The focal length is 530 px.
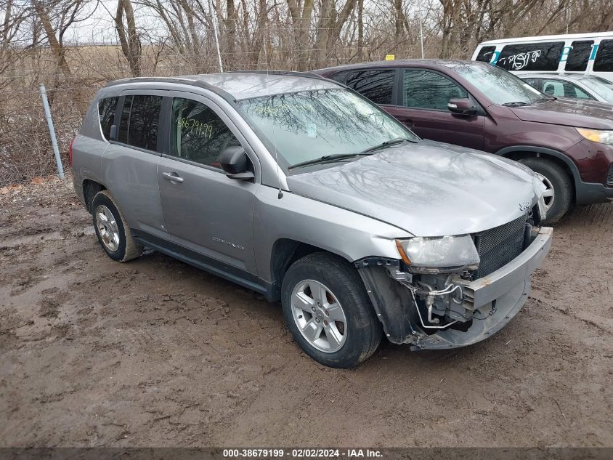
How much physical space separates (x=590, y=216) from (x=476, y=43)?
12.4 metres

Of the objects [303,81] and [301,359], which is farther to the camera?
[303,81]

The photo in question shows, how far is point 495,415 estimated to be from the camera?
9.88 feet

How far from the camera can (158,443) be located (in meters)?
2.95

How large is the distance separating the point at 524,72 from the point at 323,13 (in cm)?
643

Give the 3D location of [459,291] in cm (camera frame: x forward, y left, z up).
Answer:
(299, -86, -35)

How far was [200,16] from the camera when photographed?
1240cm

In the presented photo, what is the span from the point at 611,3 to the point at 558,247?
17869mm

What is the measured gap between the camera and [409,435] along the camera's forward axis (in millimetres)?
2903

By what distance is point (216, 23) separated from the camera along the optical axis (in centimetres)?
1126

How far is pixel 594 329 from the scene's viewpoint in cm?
385

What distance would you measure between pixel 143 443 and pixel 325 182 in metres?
1.88

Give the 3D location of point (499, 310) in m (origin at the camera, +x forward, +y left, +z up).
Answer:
(3.41, -1.24, -0.52)

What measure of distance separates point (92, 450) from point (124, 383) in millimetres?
617

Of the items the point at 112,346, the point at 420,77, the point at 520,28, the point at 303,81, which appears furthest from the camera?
the point at 520,28

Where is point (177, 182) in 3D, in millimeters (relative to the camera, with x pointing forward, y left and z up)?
(4253, 1035, 379)

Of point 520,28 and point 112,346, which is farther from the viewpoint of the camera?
point 520,28

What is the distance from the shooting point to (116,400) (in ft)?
10.9

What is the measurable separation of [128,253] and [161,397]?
2.38m

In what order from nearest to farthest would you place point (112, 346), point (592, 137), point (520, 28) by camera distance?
point (112, 346), point (592, 137), point (520, 28)

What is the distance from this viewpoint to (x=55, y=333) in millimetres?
4198

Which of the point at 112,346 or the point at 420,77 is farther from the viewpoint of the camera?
the point at 420,77

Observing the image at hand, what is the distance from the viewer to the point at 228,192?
384 cm
